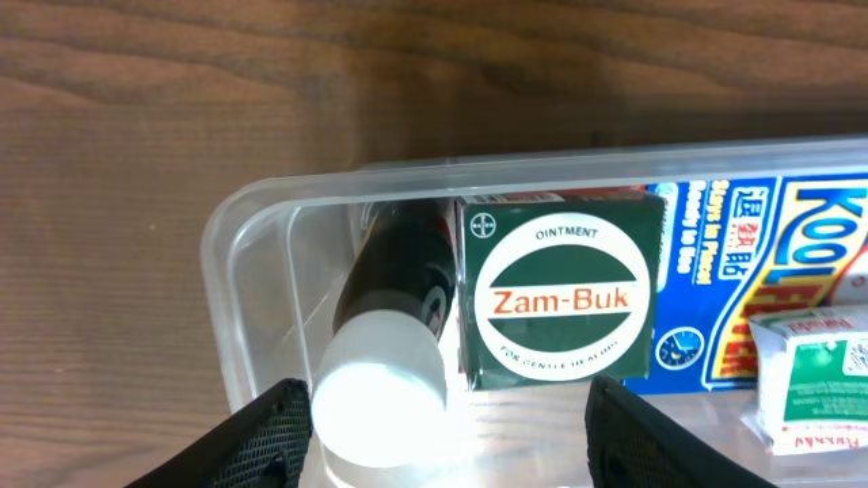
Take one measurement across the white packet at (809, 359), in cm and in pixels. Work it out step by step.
True size ~ 5.5 cm
Edges: (809, 309), (809, 452)
Apparent size = 452 - 309 = 143 px
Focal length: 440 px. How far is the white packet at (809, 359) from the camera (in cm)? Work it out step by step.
Depth = focal length * true size / apparent size = 440 * 5.5 / 143 = 16.9 cm
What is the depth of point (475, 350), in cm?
14.5
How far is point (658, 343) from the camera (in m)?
0.186
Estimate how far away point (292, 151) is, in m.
0.194
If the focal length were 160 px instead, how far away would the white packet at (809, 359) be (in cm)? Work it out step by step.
Depth = focal length * true size / apparent size = 160 * 5.5 / 143 = 6.2 cm
